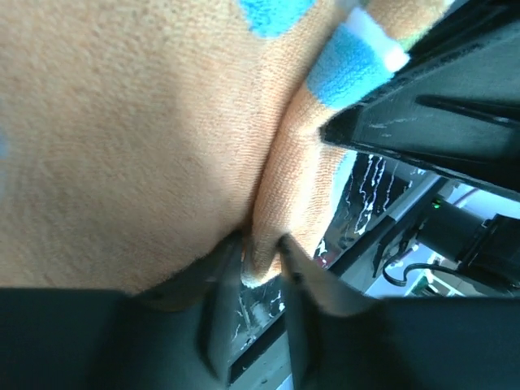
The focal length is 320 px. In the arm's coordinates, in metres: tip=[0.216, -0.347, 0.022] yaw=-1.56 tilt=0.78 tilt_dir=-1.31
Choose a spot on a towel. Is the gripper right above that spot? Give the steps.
Towel: at (161, 121)
Going straight down, the gripper lands at: (257, 239)
Gap right in the image: about -0.031 m
Gap up in the image: about 0.067 m
Image right, in the arm's axes = (cos(yaw), sin(yaw)) = (cos(-1.56), sin(-1.56)) = (0.011, -1.000)
Image up, in the arm's axes = (-sin(yaw), cos(yaw)) = (1.000, 0.011)
Move = gap right * image right + gap up * image up = -0.031 * (0.011, -1.000) + 0.067 * (1.000, 0.011) = (0.067, 0.032) m
New position = tip + move = (0.216, -0.347) + (0.067, 0.032) = (0.283, -0.315) m
Distance to move = sqrt(0.067^2 + 0.032^2) = 0.074 m
Lined up (within 0.02 m)? 0.074 >= 0.02, so no
